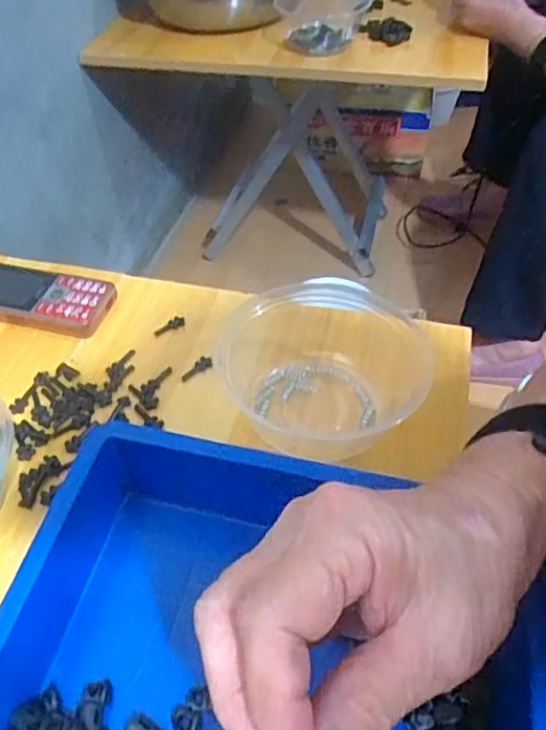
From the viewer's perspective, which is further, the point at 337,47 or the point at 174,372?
the point at 337,47

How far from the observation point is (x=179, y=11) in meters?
0.988

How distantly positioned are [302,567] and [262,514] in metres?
0.175

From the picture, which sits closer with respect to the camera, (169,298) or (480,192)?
(169,298)

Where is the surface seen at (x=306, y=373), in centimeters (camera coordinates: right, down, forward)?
(2.4, 0.6, 46.3)

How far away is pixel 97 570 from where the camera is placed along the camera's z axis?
35.3 centimetres

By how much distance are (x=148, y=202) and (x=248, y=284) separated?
1.036 feet

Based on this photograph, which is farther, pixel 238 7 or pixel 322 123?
pixel 322 123

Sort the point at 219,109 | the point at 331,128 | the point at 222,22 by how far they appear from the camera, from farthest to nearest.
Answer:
the point at 331,128 → the point at 219,109 → the point at 222,22

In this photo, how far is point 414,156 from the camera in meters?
1.591

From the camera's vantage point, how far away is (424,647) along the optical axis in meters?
0.209

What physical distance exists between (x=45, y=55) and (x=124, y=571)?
77.8cm

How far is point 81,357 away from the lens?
1.579ft

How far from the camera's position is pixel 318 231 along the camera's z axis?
61.61 inches

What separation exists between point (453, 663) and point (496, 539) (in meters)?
0.045

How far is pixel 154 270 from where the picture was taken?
1382mm

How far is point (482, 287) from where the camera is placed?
104.1cm

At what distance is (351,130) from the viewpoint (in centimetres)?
156.6

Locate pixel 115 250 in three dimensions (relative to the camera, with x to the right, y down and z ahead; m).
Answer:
(-0.320, -0.233, 1.228)

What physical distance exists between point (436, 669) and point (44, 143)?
3.034ft

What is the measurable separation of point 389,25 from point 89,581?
933 millimetres

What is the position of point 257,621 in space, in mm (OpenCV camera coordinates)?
(-5, 79, 195)

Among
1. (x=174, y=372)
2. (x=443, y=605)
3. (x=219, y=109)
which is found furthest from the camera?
(x=219, y=109)
